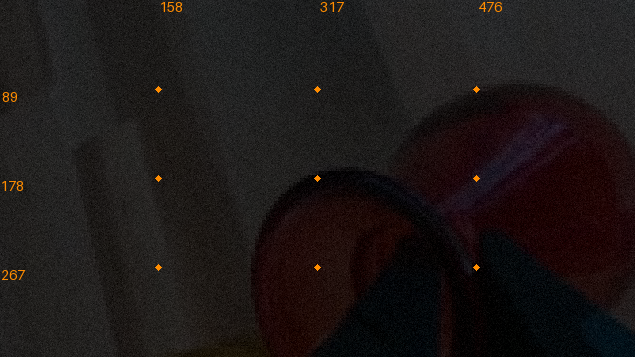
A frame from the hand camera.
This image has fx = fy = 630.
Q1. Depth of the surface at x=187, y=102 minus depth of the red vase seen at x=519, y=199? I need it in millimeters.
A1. 193 mm.

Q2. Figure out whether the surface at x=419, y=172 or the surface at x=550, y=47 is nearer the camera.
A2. The surface at x=419, y=172.

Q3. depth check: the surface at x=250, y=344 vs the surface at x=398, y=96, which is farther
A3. The surface at x=250, y=344.

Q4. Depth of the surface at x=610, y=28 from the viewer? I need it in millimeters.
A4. 190 mm.

